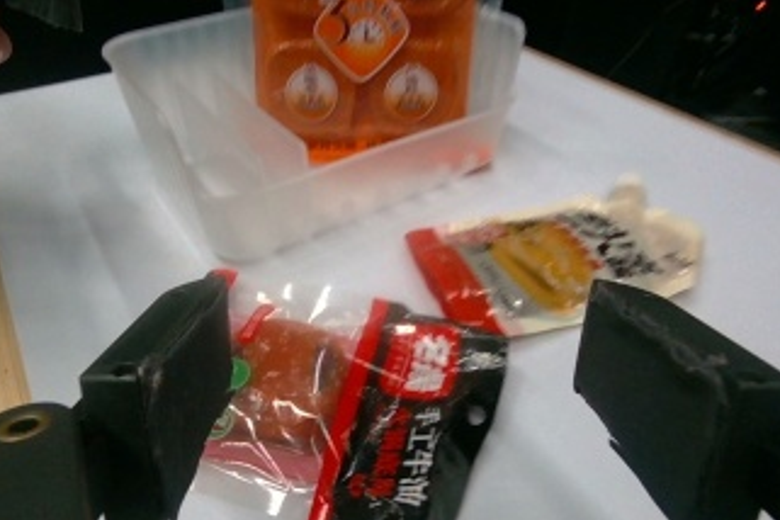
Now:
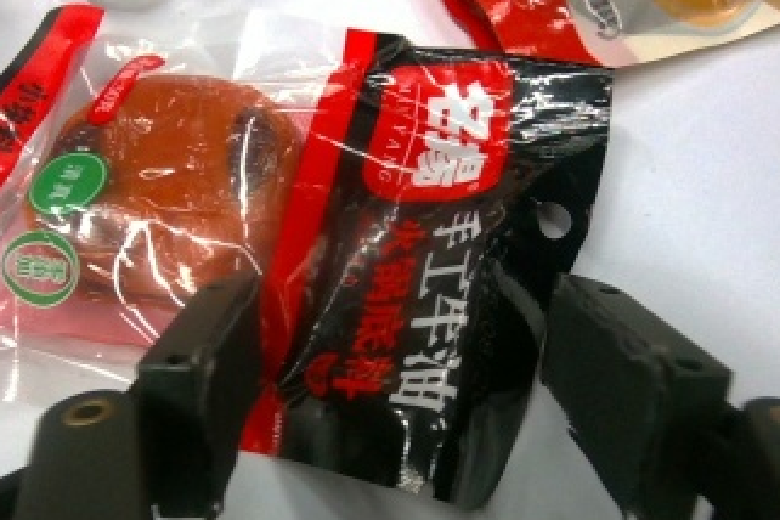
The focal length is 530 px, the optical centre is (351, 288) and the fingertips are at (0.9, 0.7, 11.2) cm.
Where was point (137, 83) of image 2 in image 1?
[263, 323]
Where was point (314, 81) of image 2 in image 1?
[356, 327]
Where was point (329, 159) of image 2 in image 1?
[362, 373]
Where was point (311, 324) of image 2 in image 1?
[351, 461]
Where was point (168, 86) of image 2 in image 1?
[281, 326]
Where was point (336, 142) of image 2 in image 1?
[366, 364]
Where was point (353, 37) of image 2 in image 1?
[376, 304]
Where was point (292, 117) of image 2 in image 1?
[344, 349]
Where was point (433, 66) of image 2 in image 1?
[418, 324]
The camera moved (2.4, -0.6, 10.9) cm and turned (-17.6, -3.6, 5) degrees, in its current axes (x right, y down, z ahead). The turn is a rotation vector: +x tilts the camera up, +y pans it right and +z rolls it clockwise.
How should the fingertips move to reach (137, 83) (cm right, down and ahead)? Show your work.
Match in image 1: (263, 323)
Lens distortion: small
Without the rotation = (263, 323) rotated by (17.6, 3.6, -5) degrees = (292, 165)
Parallax in x = 292 - 137 = 155 px
Pixels from centre = 292 - 351 = -59 px
Depth = (focal length * move right - pixels from centre * move ahead) / parallax = (530 * 2.4 - (-59) * 10.9) / 155 = (1272 - (-643.1)) / 155 = 1915.1 / 155 = 12.4 cm
Right of the camera = (x - centre x) * depth / focal length = (137 - 351) * 12.4 / 530 = -5.0 cm
Down from the camera = (y - centre y) * depth / focal length = (83 - 288) * 12.4 / 530 = -4.8 cm
From the fingertips = (right, down, depth) - fingertips = (-5.0, -4.8, 12.4) - (0.9, 0.7, 11.2) = (-5.9, -5.5, 1.2) cm
Between the fingers? no
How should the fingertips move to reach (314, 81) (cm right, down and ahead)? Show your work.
Match in image 1: (356, 327)
Lens distortion: small
Without the rotation = (356, 327) rotated by (17.6, 3.6, -5) degrees = (386, 160)
Parallax in y = 160 - 81 = 79 px
Pixels from centre = 160 - 288 = -128 px
Depth = (focal length * move down - pixels from centre * move ahead) / parallax = (530 * (-0.6) - (-128) * 10.9) / 79 = (-318 - (-1395.2)) / 79 = 1077.2 / 79 = 13.6 cm
Right of the camera = (x - centre x) * depth / focal length = (314 - 351) * 13.6 / 530 = -0.9 cm
Down from the camera = (y - centre y) * depth / focal length = (81 - 288) * 13.6 / 530 = -5.3 cm
From the fingertips = (right, down, depth) - fingertips = (-0.9, -5.3, 13.6) - (0.9, 0.7, 11.2) = (-1.8, -6.0, 2.4) cm
Between the fingers? no
